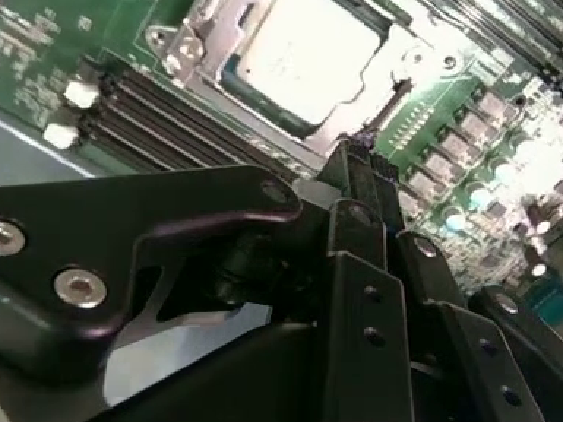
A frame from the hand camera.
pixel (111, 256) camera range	81 mm
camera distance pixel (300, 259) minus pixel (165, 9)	-99 mm
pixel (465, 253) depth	254 mm
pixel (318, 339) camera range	86 mm
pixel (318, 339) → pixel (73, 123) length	170 mm
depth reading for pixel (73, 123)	225 mm
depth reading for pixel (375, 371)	78 mm
